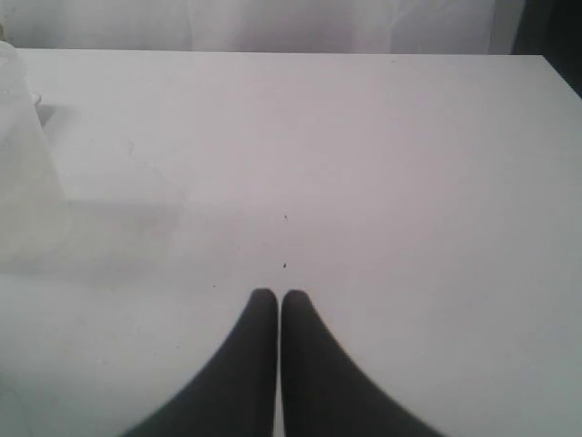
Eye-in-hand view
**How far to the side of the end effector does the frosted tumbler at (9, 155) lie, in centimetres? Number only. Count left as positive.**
16.6

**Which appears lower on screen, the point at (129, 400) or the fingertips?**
the point at (129, 400)

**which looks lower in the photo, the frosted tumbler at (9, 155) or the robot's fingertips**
the robot's fingertips

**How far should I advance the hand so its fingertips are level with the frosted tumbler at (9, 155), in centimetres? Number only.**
19.8

